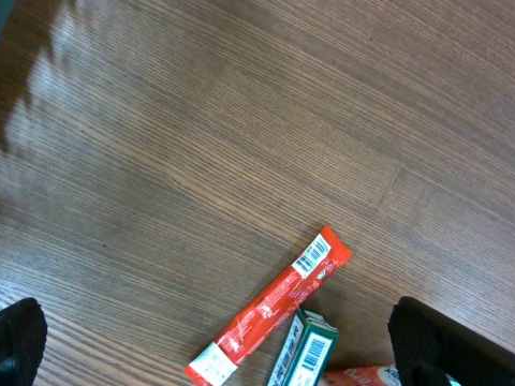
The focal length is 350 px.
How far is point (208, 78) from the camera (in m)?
0.25
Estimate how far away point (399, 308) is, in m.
0.09
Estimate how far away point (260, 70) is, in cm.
25.9
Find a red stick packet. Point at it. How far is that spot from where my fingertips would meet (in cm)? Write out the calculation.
Where the fingertips would meet: pixel (216, 317), depth ~ 9.5 cm
Red stick packet: pixel (327, 253), depth ~ 27.1 cm
Forward = object depth - fingertip depth = 27.1 - 9.5 = 17.6 cm
Right of the fingertips ~ 8.5 cm
Down from the fingertips ~ 1.3 cm
Straight-line distance = sqrt(forward**2 + right**2 + down**2) = sqrt(17.6**2 + 8.5**2 + 1.3**2) = 19.6 cm
